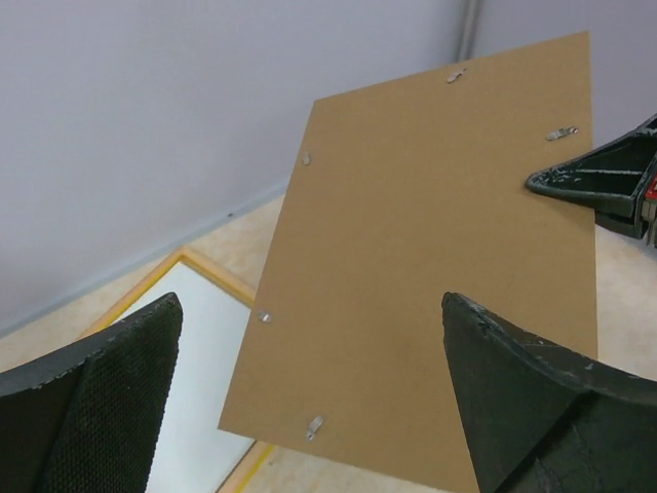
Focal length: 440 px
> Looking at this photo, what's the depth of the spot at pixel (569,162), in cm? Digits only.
33.8
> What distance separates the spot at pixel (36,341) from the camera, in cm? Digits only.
67.1
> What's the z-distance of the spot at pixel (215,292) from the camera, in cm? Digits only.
70.9
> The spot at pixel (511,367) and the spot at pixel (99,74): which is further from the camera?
spot at pixel (99,74)
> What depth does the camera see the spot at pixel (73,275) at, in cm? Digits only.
71.8
